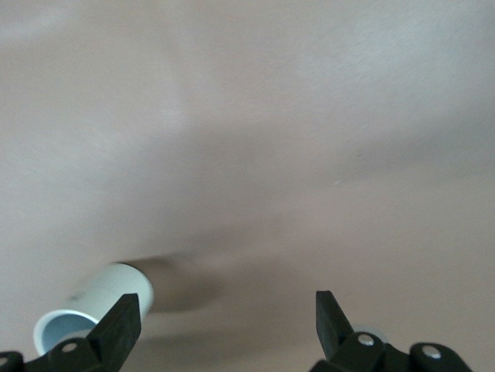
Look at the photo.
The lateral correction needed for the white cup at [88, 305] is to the left.
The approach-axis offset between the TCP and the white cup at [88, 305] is 0.122 metres.
